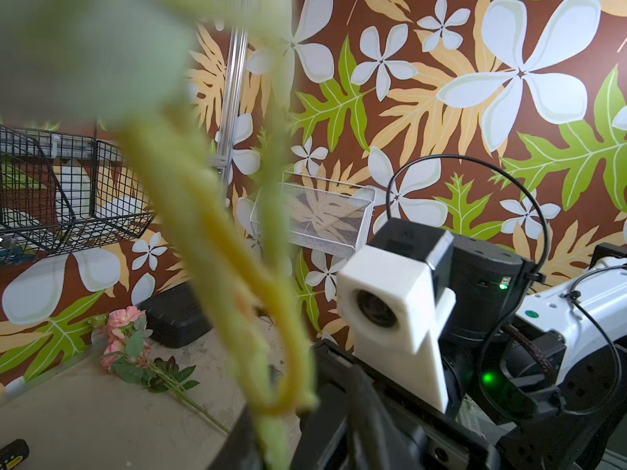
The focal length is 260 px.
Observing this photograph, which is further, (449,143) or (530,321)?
(449,143)

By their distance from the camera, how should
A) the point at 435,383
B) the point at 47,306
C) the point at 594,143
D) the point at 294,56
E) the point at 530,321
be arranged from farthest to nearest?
the point at 294,56 → the point at 594,143 → the point at 47,306 → the point at 530,321 → the point at 435,383

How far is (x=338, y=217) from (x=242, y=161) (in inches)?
12.98

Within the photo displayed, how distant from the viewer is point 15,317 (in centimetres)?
42.8

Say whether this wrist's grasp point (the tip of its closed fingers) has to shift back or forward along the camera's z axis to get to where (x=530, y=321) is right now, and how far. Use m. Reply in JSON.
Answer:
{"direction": "forward", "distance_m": 0.138}

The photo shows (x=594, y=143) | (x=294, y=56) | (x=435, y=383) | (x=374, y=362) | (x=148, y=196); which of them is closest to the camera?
(x=148, y=196)

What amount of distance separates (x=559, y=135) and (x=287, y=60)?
0.617 m

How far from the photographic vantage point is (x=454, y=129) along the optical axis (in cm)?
57.1

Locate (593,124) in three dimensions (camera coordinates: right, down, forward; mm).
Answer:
(528, -196, 496)

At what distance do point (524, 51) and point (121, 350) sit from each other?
0.942 meters

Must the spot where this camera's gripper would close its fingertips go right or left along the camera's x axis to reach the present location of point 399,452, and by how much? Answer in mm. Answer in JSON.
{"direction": "right", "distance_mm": 22}

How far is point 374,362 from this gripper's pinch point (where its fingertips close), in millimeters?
64

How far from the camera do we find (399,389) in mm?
138

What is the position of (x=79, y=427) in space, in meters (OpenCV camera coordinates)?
(-0.362, 0.280, 0.406)

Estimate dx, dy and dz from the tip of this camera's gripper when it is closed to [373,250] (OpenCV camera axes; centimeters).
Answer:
(2.4, -4.4, 0.8)

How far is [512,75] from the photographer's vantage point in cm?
52.1

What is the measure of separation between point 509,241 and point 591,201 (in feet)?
0.496

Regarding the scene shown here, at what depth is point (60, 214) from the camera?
0.438 meters

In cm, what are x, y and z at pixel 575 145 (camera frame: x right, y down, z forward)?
(50.8, -16.3, 51.0)

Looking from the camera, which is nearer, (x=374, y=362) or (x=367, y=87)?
(x=374, y=362)

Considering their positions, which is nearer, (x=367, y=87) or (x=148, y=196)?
(x=148, y=196)

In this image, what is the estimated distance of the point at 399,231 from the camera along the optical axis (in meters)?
0.109

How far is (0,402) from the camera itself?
418 mm

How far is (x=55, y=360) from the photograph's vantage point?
1.665ft

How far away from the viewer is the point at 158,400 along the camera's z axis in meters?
0.479

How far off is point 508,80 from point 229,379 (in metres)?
0.808

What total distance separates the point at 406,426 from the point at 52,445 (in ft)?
1.844
